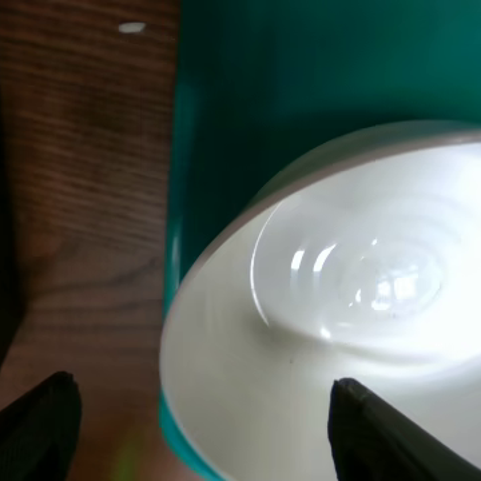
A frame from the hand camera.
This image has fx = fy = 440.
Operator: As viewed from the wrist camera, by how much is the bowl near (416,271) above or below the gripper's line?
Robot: Shift 0.009 m up to line up.
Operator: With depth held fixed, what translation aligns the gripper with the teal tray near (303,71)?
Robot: 0.025 m right and 0.063 m up, then it's aligned.
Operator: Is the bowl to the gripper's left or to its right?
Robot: Right for the bowl.
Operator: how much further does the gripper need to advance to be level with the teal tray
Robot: Approx. 0.045 m.
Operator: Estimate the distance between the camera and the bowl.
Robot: Somewhere near 0.126 m.
